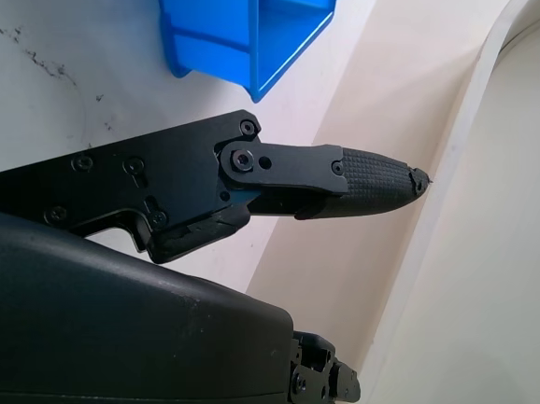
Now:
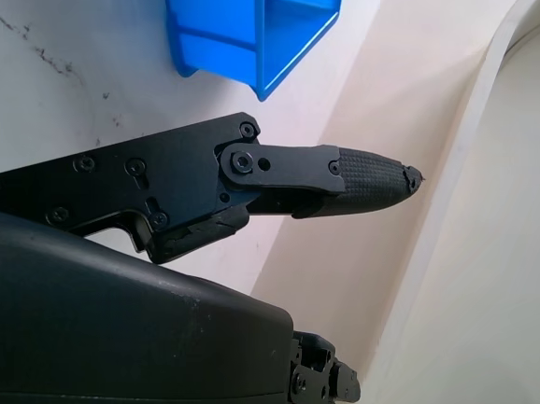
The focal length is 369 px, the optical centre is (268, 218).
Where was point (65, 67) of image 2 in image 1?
[58, 70]
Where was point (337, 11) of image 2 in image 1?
[332, 11]
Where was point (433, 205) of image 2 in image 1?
[428, 204]
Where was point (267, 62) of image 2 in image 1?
[261, 62]
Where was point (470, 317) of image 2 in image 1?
[464, 314]
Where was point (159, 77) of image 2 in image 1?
[152, 78]
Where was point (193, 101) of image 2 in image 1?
[187, 101]
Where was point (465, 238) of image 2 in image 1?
[460, 236]
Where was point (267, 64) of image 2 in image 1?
[261, 65]
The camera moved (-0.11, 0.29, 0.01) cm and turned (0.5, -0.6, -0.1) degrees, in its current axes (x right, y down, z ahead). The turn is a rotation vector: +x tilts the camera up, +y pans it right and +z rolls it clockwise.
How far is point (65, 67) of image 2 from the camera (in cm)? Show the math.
In image 1: (58, 70)
Lens distortion: small
Corrected for the turn = (58, 70) rotated by (-0.5, 0.6, 0.1) degrees = (64, 74)
Shift in y = 74 - 67 = 7 px, too small to triangulate
Estimated depth ~ 16.6 cm
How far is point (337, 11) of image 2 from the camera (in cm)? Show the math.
In image 1: (332, 11)
Lens distortion: small
Corrected for the turn = (332, 11) rotated by (-0.5, 0.6, 0.1) degrees = (336, 15)
Shift in y = 15 - 11 = 4 px, too small to triangulate
Estimated depth ~ 31.2 cm
